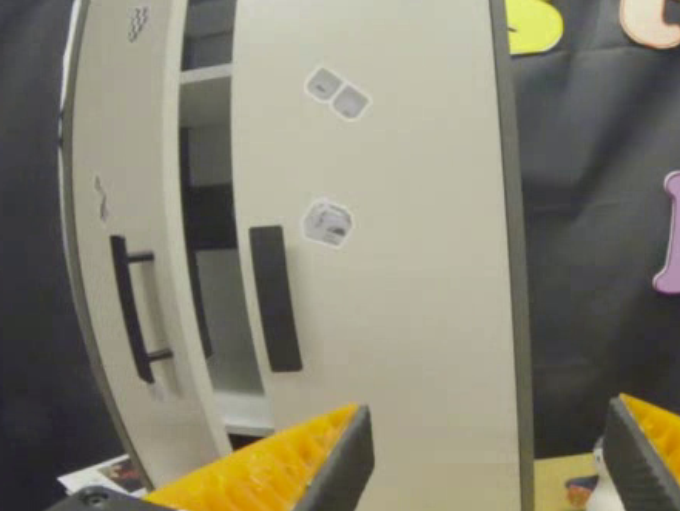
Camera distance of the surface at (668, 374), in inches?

The surface at (668, 374) lies at roughly 36.4 in from the camera.

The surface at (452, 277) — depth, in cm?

In camera coordinates, the surface at (452, 277) has a depth of 45.8 cm.

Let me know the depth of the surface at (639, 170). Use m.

Relative to the camera, the surface at (639, 170) sits at a depth of 0.903 m.

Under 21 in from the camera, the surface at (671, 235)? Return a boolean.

False

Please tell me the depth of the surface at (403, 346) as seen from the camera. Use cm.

From where the picture was taken, the surface at (403, 346) is about 46.7 cm away.

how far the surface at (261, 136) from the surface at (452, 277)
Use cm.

A straight line from the surface at (261, 136) to the surface at (452, 277) would be 23.0 cm long.

